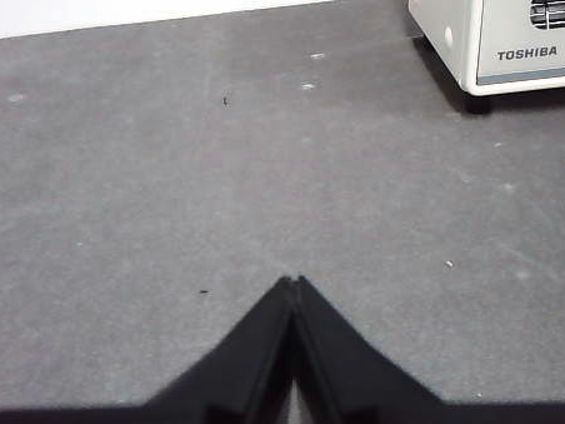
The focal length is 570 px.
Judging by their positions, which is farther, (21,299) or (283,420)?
(21,299)

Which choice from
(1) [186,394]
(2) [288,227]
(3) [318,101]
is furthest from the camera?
(3) [318,101]

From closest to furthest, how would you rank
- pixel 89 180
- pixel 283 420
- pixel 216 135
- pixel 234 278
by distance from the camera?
1. pixel 283 420
2. pixel 234 278
3. pixel 89 180
4. pixel 216 135

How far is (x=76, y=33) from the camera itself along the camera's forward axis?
712mm

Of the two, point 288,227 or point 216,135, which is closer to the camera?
point 288,227

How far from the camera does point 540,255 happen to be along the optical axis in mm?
300

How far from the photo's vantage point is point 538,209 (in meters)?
0.332

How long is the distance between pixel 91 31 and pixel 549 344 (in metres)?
0.645

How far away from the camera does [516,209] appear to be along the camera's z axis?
1.096ft

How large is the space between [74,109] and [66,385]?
12.63 inches

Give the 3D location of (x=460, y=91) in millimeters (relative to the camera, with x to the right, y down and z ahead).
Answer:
(148, -100, 467)

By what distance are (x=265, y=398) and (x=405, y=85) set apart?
1.430ft

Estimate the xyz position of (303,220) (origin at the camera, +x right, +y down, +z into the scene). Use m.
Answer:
(0.013, 0.005, 0.347)

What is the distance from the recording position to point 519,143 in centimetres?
39.2

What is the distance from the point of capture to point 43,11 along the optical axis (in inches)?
27.89

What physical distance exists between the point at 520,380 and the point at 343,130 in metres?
0.239

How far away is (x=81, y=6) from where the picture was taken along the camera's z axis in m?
0.708

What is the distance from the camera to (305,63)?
0.555 meters

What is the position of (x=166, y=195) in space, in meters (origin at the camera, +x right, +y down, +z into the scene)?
(-0.078, -0.011, 0.385)

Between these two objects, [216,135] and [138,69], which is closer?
[216,135]

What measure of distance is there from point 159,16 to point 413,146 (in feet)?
1.498

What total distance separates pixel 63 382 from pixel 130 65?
0.408 meters

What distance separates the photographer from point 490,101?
0.446 m
